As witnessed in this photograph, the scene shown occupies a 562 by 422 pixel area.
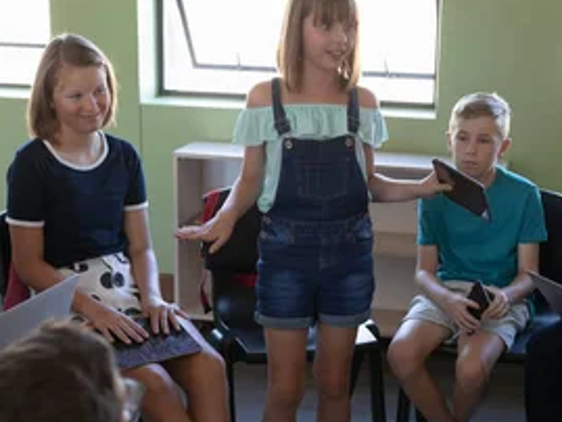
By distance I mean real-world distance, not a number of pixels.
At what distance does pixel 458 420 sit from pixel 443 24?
1.71m

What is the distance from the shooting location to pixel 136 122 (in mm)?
4219

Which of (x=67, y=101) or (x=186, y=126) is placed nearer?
(x=67, y=101)

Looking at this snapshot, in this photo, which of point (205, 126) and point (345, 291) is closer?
point (345, 291)

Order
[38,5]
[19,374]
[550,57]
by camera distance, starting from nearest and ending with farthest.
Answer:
[19,374], [550,57], [38,5]

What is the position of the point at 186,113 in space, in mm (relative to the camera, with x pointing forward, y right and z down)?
(4157, -389, -403)

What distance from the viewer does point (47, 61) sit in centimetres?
245

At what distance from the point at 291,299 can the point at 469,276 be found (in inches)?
25.2

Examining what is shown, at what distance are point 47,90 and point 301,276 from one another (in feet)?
2.52

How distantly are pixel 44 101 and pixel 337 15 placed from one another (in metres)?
0.75

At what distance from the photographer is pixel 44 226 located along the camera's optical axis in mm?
2460

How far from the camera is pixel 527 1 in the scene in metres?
3.73

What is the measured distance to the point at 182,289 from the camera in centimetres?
402

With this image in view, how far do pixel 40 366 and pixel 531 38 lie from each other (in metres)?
3.04

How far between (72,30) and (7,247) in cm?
175

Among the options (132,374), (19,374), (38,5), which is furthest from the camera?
(38,5)

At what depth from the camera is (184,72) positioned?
4526 mm

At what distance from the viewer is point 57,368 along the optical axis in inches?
43.1

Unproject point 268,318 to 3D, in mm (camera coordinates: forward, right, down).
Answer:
(2455, -30, 267)

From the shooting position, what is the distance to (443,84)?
152 inches

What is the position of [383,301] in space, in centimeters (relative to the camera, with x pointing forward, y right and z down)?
(409, 43, 38)

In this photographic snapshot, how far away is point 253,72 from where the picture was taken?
450cm

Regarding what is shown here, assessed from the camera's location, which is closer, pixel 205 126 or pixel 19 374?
pixel 19 374
